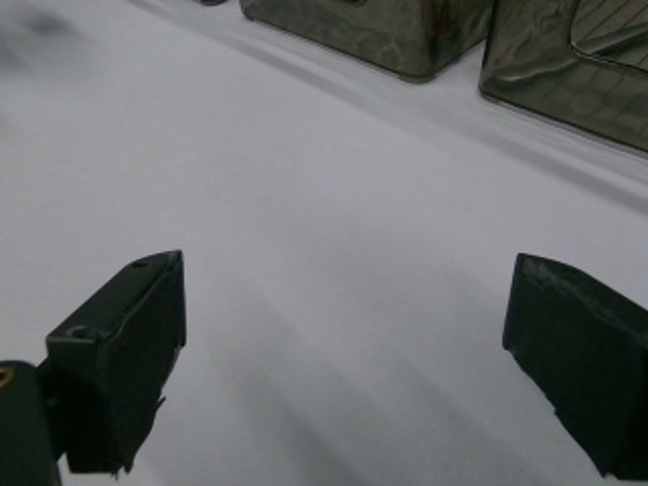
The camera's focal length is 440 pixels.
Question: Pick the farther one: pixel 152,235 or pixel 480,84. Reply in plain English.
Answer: I'd go with pixel 480,84.

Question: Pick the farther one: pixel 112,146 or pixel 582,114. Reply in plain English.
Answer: I'd go with pixel 112,146.

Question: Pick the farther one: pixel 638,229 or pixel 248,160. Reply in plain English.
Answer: I'd go with pixel 248,160.

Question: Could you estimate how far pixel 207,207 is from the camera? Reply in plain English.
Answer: 17.9 cm or so.

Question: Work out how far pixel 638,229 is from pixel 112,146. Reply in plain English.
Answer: That's roughly 22.3 cm.

